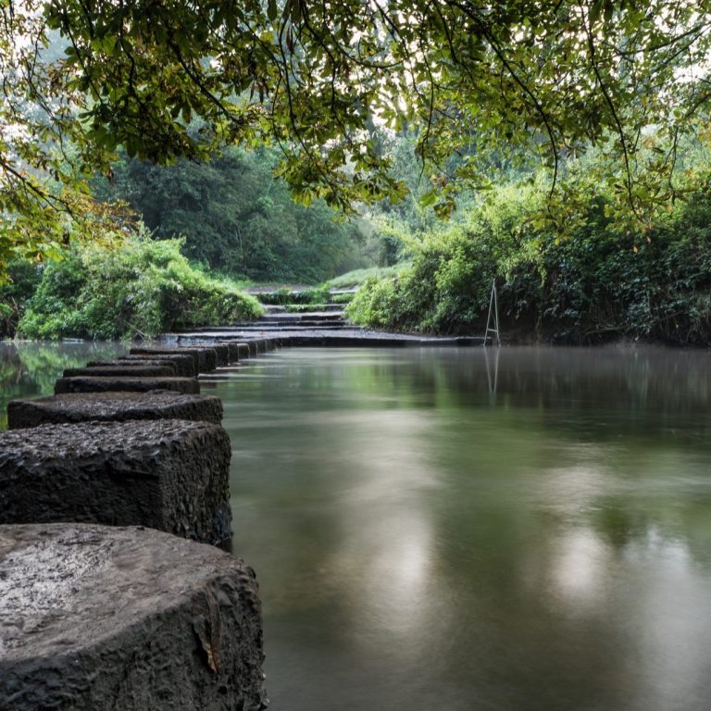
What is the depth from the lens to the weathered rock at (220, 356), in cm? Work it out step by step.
Opposite edges: (218, 344), (225, 366)
Actual size across the view ≈ 29.2 cm
Size in pixels = √((225 - 218)² + (366 - 344)²) = 23 px
Focal length ≈ 700 px
Depth = focal length × actual size / size in pixels = 700 × 29.2 / 23 = 888.7 cm
